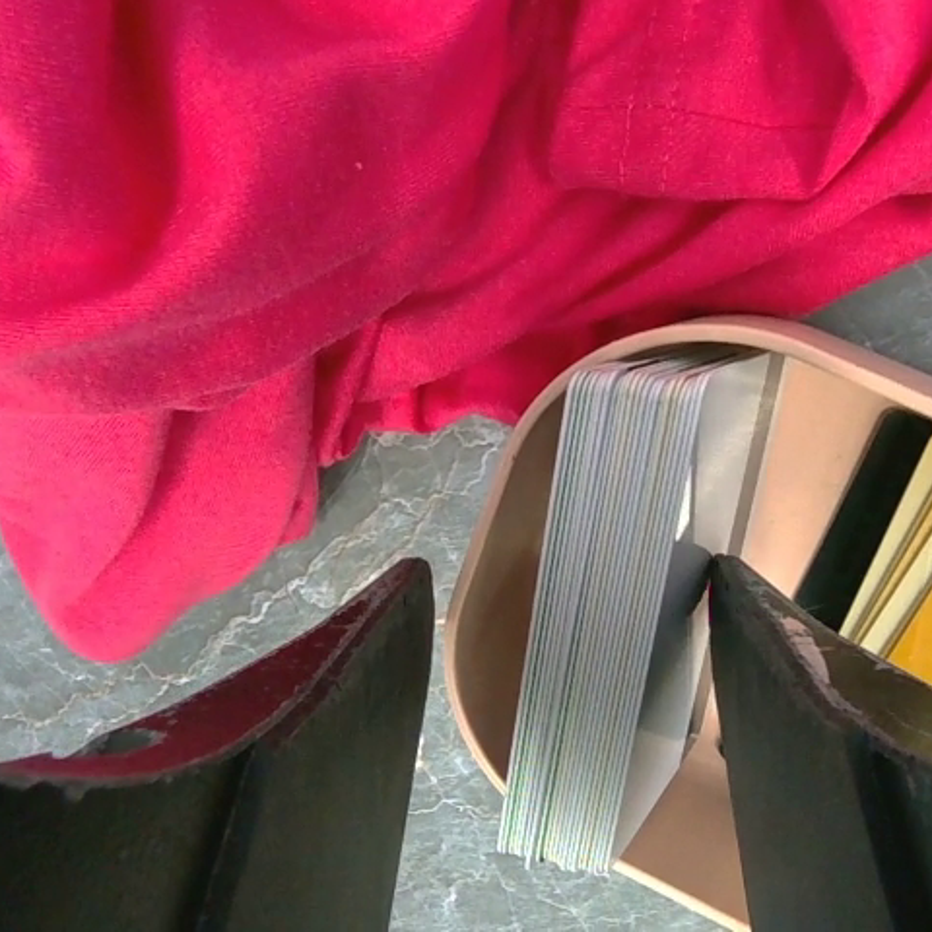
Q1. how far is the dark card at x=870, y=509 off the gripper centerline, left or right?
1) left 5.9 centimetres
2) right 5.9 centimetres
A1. 2

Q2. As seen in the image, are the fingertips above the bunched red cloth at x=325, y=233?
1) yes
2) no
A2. 2

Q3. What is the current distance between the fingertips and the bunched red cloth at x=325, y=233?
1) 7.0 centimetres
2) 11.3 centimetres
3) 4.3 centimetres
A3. 1

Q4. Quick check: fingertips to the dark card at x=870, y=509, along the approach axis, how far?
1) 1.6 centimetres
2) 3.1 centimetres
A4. 1

